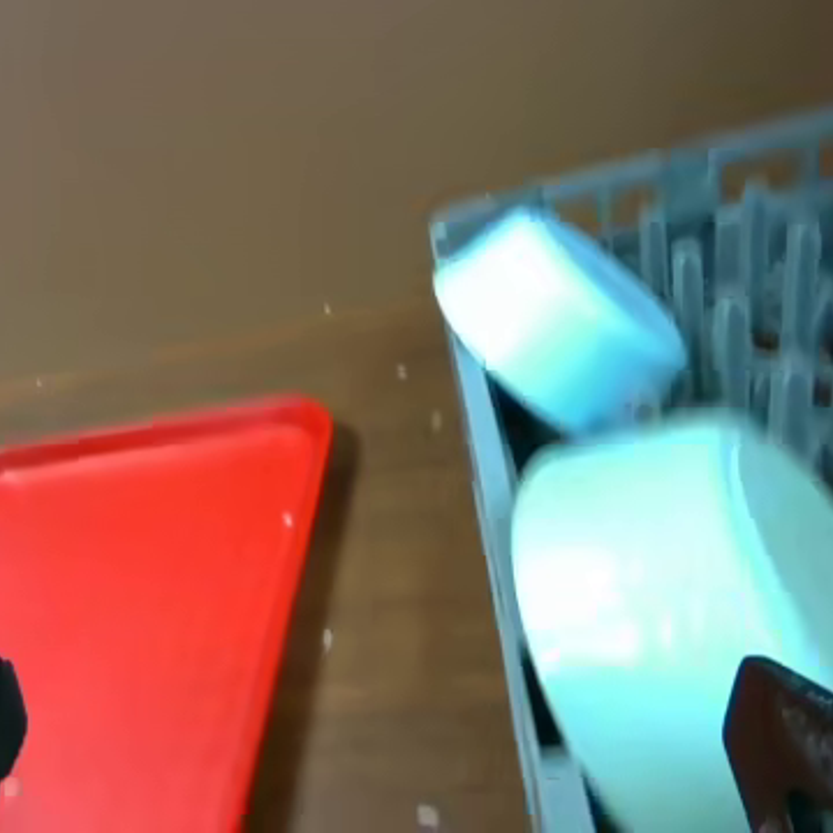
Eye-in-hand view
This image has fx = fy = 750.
**Distance from the end of the fingers to the red tray near 75,579, please. Report lengths in metres. Roughly is fine.**
0.37

